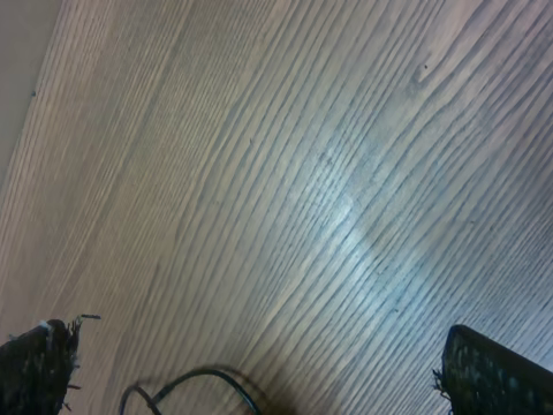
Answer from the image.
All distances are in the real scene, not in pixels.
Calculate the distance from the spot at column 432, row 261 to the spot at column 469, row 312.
41 mm
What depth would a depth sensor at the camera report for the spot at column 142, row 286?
370 mm
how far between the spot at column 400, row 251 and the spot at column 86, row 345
350 mm
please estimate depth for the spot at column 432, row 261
262 mm
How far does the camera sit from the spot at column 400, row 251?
270 mm
